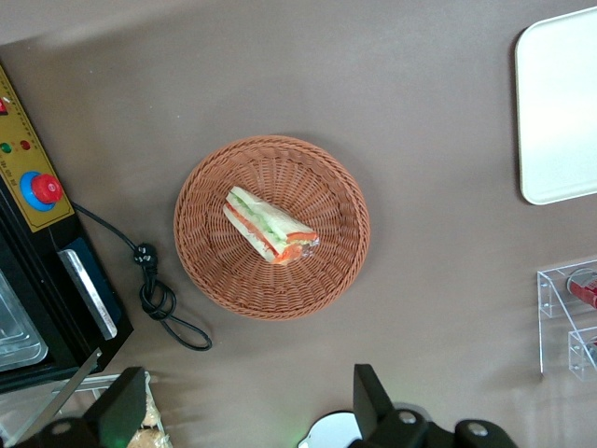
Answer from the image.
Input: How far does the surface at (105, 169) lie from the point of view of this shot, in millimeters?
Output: about 570 millimeters
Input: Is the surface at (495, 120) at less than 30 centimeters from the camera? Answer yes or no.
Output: no
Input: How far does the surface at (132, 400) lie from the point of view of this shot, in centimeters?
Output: about 12.9 centimeters
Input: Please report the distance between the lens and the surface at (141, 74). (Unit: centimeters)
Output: about 52.9 centimeters
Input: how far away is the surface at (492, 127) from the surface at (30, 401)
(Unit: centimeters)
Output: about 92.4 centimeters
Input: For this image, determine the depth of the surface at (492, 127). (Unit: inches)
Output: about 21.6 inches
